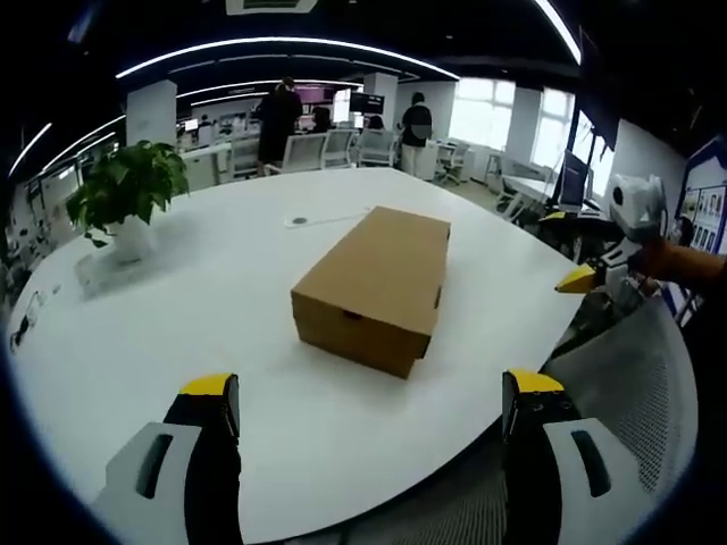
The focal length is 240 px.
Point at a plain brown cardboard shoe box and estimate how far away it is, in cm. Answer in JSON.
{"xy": [378, 287], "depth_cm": 26.7}
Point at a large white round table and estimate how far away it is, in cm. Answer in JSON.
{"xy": [227, 273], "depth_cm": 40.0}
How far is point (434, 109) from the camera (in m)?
5.105
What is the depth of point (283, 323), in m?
0.324
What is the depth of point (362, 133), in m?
3.050
